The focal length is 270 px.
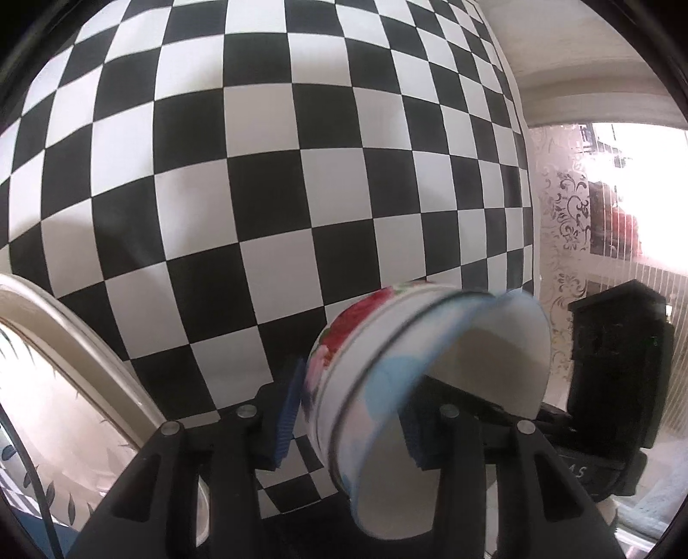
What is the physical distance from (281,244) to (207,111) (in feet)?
0.270

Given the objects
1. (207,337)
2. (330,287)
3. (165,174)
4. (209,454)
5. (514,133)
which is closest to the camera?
(209,454)

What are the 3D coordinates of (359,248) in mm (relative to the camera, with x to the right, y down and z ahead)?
(8, -24, 147)

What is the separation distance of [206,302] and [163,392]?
0.059 metres

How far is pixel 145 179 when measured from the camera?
0.295 feet

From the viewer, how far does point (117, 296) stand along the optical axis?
94 millimetres

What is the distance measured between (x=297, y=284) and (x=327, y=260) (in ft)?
0.068

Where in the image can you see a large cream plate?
(56, 344)

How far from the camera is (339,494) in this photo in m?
0.183

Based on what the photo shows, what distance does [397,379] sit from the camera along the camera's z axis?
74mm

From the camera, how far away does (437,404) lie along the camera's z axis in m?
0.079

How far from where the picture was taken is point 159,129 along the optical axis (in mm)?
86

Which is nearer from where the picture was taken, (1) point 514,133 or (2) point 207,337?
(2) point 207,337

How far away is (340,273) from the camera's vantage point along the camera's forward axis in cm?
14.5

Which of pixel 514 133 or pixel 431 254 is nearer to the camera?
pixel 431 254

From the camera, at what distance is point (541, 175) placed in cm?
29.4

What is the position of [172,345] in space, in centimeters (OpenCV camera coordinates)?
(-8.7, 2.8, 11.1)

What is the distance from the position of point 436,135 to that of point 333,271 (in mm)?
123
